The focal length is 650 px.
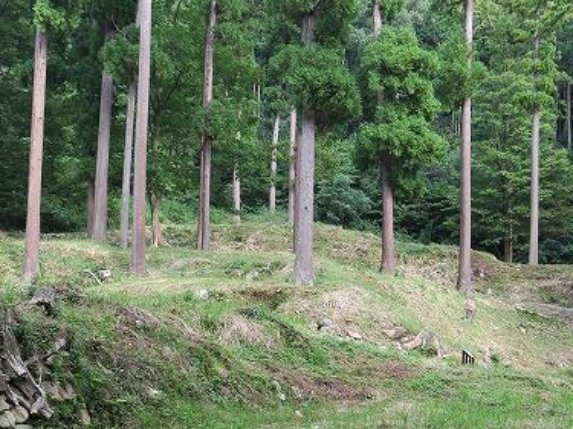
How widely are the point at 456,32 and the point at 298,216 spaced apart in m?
9.28

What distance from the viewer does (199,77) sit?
2284 cm

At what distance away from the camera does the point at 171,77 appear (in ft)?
69.6

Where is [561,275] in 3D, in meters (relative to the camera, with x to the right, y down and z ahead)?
(10.39, 2.47, 26.49)

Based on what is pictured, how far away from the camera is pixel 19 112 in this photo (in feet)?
80.5

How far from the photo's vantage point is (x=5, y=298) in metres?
8.03

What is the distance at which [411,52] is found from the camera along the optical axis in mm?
19881

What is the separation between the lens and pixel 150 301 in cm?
1266

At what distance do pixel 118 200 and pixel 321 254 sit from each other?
29.4 feet

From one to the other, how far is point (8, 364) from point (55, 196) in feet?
74.2

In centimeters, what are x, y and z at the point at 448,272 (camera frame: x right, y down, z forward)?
(632, 240, 2683)

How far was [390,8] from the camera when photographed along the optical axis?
20.2 metres

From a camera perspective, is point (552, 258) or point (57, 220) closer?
point (57, 220)

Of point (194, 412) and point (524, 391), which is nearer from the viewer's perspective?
point (194, 412)

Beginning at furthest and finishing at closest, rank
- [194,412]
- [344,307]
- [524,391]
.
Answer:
[344,307] → [524,391] → [194,412]

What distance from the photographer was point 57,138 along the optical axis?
24602 mm

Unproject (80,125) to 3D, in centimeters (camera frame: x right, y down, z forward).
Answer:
(-740, -317, 2278)

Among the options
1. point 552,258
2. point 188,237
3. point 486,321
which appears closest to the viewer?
point 486,321

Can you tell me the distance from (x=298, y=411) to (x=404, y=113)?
12.4 m

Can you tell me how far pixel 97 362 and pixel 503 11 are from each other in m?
33.4

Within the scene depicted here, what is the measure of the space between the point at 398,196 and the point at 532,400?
9961 mm

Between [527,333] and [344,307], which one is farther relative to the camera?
[527,333]

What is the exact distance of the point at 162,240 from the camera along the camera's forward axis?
84.9 feet
